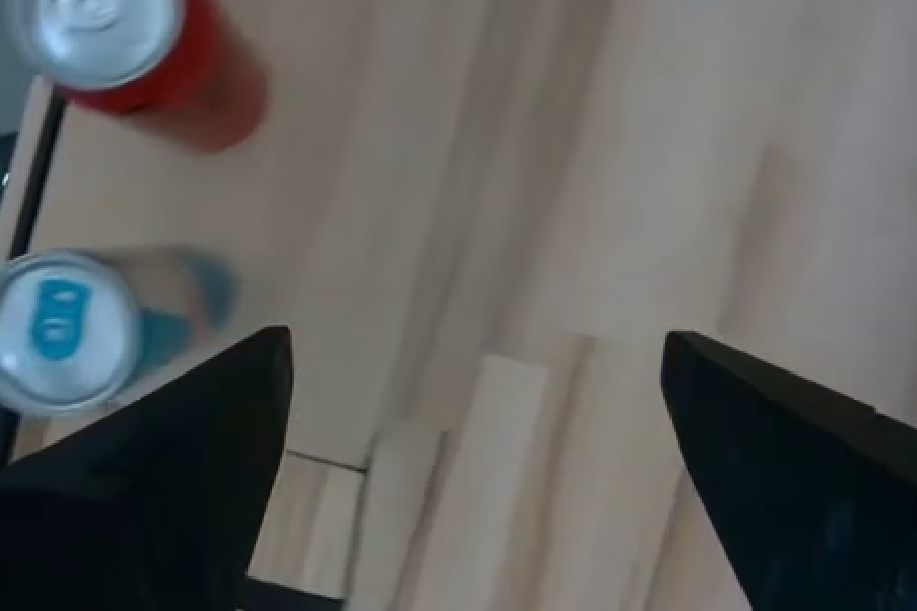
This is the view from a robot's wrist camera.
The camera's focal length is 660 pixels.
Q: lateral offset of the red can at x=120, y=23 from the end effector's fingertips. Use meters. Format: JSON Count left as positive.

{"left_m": 0.114}

